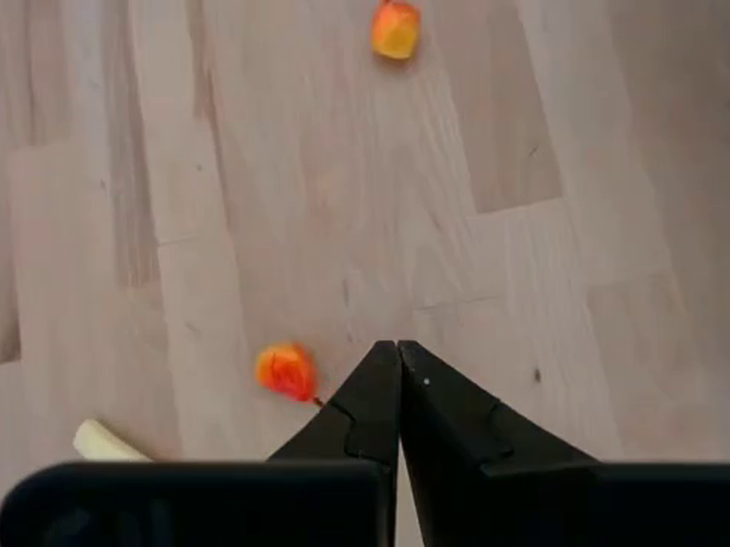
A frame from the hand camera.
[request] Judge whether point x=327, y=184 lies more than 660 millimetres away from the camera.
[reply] nope
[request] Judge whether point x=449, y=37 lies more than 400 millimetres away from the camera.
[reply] nope
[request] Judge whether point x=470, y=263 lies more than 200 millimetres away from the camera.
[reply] yep
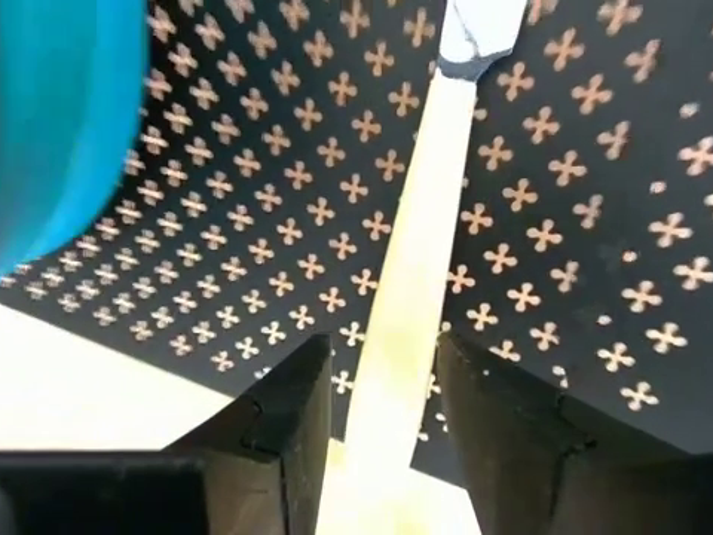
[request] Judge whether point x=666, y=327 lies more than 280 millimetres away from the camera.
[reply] nope
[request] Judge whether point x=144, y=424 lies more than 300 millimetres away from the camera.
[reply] yep
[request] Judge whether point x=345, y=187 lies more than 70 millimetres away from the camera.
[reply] yep
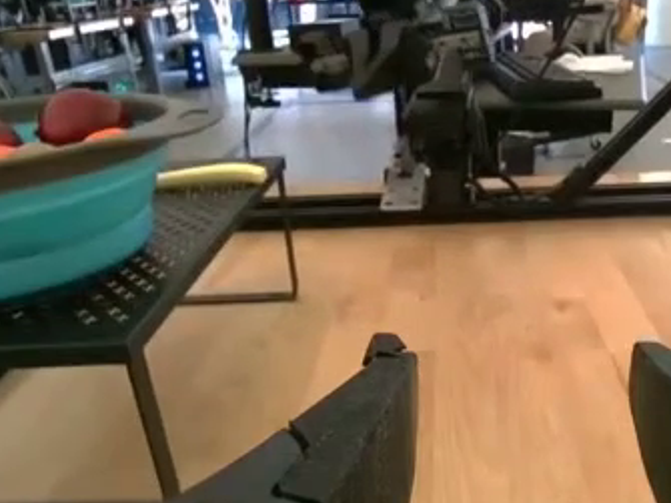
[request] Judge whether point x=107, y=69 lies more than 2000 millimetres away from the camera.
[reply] yep
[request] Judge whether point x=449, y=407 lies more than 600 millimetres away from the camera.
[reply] nope
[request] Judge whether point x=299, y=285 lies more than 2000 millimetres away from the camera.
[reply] nope
